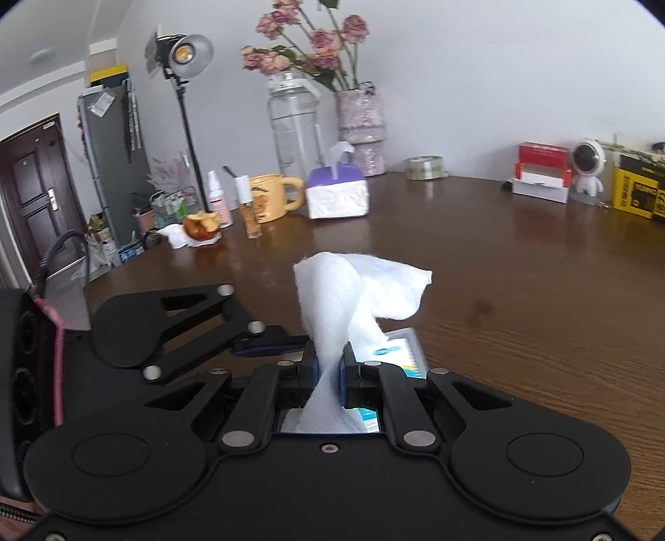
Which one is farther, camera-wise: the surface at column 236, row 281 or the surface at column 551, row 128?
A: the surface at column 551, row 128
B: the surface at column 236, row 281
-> A
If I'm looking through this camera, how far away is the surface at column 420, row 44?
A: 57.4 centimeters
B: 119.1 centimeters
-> A
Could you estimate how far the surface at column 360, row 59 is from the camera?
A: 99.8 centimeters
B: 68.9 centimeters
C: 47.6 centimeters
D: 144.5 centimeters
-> B
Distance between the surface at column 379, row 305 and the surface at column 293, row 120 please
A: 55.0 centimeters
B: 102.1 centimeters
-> A
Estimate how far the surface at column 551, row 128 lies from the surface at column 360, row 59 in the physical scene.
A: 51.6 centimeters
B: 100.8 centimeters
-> A
